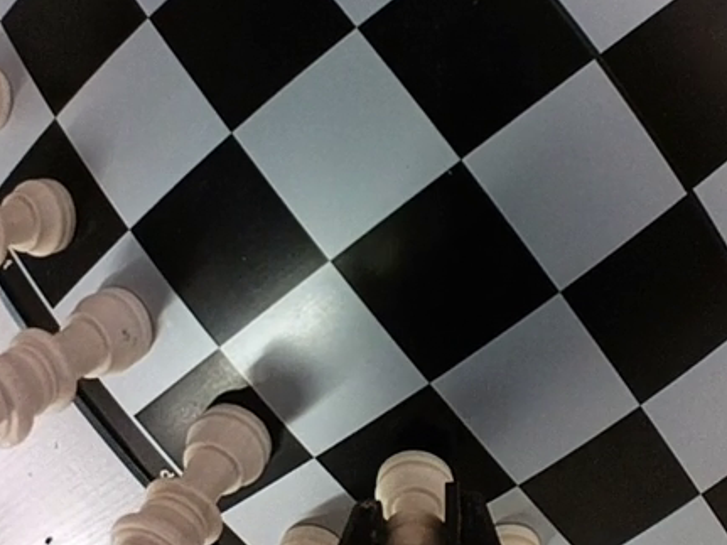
Depth reading at the point at (39, 277)?
=> 0.125 m
Is the point at (722, 68) less than 0.19 m away from where the picture was taken? Return a boolean.
=> True
How far does the point at (412, 378) lie from the point of view of this shot?
=> 0.115 m
Please report the distance between the lens and the point at (211, 37).
=> 0.106 m
The point at (383, 473) is how far from the point at (39, 277)?
=> 0.090 m
How far apart are the point at (211, 37) and the point at (412, 378) in real space, point to point?
=> 0.079 m
Which of the point at (611, 112) or the point at (306, 417) is the shorter distance from the camera?
=> The point at (611, 112)
Let me know the depth of the point at (383, 473).
=> 0.112 m
